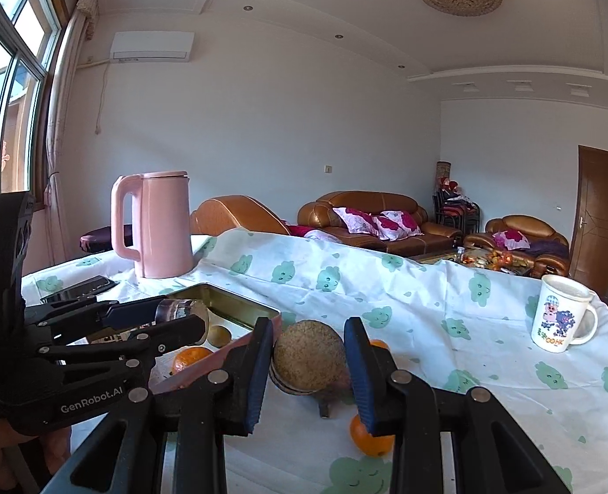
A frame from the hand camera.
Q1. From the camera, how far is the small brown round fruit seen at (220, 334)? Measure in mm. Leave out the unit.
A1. 290

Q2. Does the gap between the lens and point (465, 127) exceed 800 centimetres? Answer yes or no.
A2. No.

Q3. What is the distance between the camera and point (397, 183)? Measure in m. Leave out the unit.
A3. 3.757

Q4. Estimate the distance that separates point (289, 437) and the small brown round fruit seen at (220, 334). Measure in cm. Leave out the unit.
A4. 15.1

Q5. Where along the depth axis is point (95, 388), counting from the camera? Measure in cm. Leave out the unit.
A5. 7.6

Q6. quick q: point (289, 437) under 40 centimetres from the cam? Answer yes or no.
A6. Yes.

